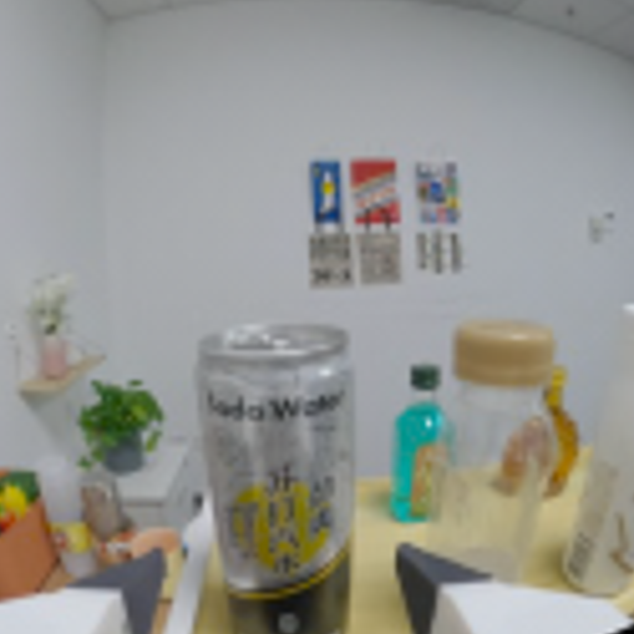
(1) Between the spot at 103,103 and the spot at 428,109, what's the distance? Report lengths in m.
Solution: ~1.53 m
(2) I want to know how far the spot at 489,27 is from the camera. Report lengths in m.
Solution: ~1.84 m
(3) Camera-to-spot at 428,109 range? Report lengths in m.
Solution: ~1.88 m
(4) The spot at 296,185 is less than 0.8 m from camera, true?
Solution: no
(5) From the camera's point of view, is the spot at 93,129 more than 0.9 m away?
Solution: yes
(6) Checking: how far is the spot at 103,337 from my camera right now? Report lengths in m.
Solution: ~1.81 m
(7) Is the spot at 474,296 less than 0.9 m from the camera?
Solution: no
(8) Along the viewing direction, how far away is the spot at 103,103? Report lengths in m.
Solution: ~1.76 m
